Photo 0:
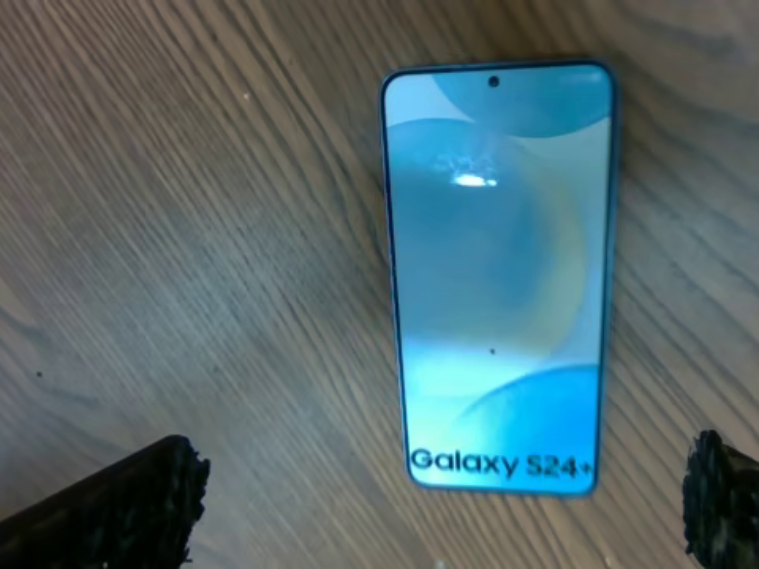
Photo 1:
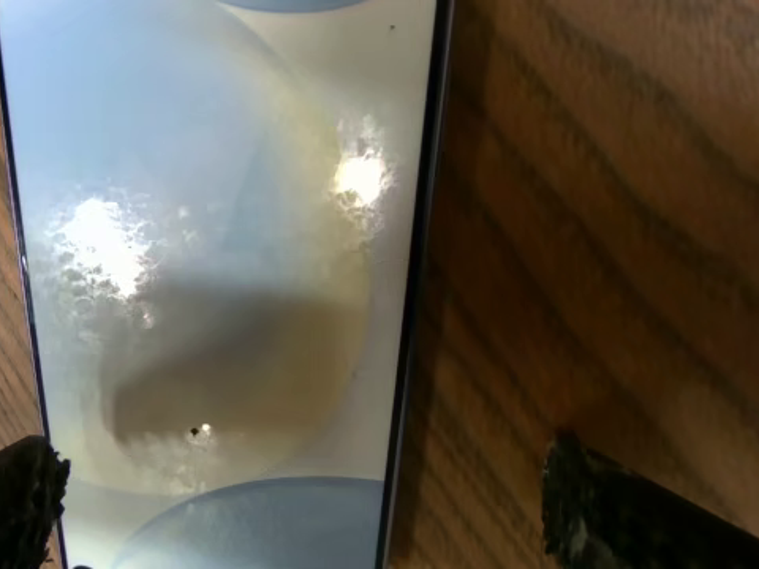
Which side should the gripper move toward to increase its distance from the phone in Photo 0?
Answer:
left
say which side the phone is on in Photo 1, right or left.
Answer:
left
